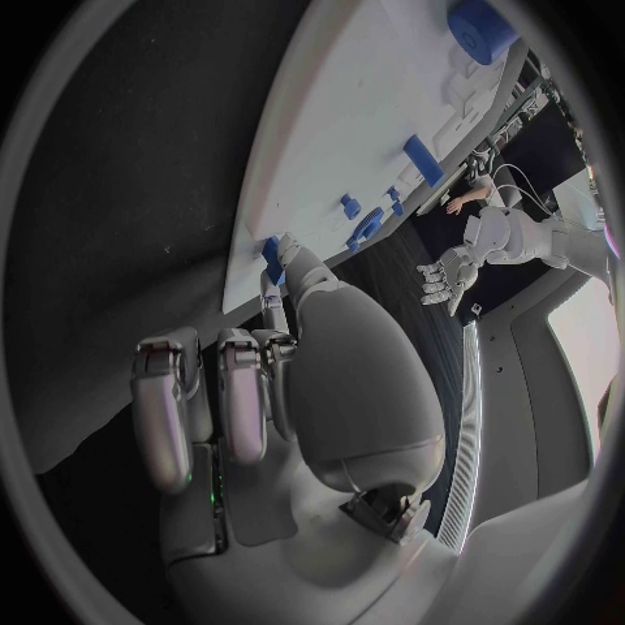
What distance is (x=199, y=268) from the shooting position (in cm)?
10.8

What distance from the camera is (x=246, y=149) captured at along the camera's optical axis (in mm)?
66

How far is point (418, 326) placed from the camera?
4.265 ft

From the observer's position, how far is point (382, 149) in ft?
0.314

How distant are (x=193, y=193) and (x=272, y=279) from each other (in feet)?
0.267

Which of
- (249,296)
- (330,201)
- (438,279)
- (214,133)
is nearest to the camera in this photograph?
(214,133)

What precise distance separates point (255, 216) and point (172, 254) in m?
0.052

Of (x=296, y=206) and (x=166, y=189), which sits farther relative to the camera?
(x=296, y=206)

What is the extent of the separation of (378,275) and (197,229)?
1.209m

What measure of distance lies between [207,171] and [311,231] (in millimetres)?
119

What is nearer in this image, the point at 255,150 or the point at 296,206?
the point at 255,150

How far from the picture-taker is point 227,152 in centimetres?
6.1

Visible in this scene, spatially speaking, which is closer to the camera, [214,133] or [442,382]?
[214,133]

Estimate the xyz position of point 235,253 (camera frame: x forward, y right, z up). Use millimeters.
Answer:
(115, -52, 34)

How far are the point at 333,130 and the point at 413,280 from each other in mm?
1828

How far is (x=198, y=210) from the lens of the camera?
7.3cm

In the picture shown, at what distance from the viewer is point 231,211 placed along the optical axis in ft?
0.299

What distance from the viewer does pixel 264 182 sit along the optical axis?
72 mm

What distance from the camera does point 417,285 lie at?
5.160ft

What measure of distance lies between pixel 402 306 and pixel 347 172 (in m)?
1.330

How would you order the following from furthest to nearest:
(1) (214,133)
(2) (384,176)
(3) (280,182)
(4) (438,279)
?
(4) (438,279) → (2) (384,176) → (3) (280,182) → (1) (214,133)

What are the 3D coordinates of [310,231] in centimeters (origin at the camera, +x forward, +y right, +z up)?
(16.8, 0.3, 6.5)

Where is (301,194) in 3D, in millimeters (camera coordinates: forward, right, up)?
(89, -3, 53)
